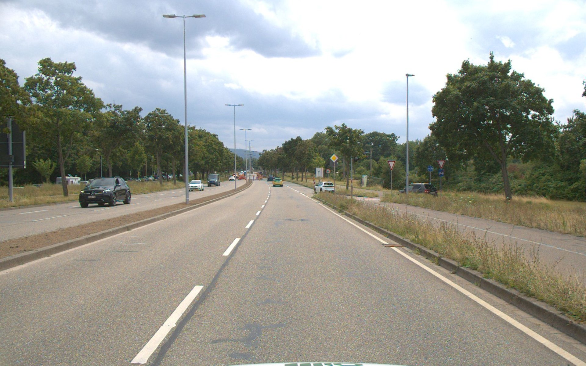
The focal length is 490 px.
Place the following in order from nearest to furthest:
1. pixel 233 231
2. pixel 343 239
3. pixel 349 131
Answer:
1. pixel 343 239
2. pixel 233 231
3. pixel 349 131

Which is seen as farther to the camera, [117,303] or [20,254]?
[20,254]

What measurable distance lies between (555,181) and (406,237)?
6578cm

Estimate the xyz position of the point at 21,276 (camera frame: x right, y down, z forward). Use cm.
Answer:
(-430, 142, 765)

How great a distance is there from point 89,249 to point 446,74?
124 ft

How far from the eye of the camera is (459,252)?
9.06 metres

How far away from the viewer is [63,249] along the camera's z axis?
10.1 metres

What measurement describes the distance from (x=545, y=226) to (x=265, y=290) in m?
10.2

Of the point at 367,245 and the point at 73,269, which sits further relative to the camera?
the point at 367,245

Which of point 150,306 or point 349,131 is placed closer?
point 150,306

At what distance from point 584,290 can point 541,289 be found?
0.47 m

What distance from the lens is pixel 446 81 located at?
42981 millimetres

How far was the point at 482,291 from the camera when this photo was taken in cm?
692

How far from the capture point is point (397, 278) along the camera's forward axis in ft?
25.4

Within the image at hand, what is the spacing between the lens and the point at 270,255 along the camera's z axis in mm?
10186

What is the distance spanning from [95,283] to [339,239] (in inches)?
274

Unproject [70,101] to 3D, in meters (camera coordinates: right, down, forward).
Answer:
(-18.55, -6.12, 40.32)

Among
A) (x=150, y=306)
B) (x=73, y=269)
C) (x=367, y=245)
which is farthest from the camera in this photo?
(x=367, y=245)

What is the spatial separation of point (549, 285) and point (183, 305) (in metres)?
4.52

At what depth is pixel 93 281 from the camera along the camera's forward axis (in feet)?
24.1

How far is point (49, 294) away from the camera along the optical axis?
6.44 m

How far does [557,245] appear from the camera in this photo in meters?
10.4

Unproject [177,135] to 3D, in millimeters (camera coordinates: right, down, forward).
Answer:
(-19127, -6740, 78388)
